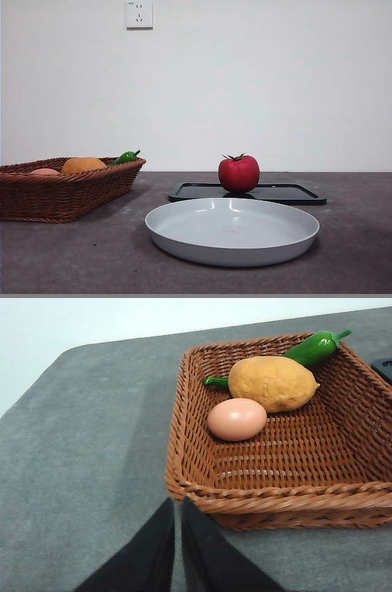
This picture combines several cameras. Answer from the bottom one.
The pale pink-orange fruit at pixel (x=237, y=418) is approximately 6.0 cm in width.
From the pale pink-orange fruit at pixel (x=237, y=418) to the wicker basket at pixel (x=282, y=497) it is 12.1 cm.
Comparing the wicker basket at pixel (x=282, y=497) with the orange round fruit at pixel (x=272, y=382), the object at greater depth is the orange round fruit.
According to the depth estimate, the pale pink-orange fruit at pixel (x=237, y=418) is 30.1 cm from the camera.
